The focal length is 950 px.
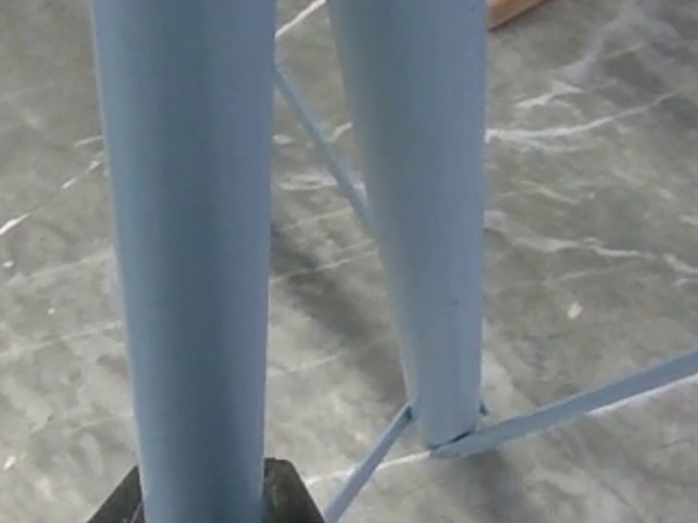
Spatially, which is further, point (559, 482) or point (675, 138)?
point (675, 138)

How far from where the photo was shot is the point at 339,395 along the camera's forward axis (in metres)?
0.316

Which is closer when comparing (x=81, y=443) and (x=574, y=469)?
(x=574, y=469)

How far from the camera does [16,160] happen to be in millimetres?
376

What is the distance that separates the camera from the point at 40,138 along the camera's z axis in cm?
37.9

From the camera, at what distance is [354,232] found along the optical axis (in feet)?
1.125

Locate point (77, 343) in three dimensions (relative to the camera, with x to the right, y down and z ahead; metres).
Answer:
(-0.099, 0.030, 0.336)

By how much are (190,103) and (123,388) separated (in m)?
0.267

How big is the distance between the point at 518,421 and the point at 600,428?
2.6 centimetres

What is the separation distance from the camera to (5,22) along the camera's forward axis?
40.9cm

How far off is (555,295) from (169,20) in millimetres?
266

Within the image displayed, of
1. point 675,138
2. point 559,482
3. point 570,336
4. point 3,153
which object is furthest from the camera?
point 3,153

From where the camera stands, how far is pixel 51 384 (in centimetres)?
33.0

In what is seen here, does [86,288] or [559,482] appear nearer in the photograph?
[559,482]

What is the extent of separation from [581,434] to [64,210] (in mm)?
207

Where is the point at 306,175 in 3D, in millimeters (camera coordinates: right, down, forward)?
(-17, -31, 356)

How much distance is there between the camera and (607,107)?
1.156ft

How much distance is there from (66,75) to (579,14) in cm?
20.3

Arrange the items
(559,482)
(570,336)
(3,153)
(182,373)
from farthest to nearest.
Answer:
(3,153) > (570,336) > (559,482) > (182,373)

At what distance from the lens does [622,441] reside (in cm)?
29.9

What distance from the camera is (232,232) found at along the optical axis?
82mm

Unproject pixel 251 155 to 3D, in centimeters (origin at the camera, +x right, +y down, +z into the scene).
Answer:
(-0.8, -0.9, 8.0)

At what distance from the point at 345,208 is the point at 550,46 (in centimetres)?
9.7
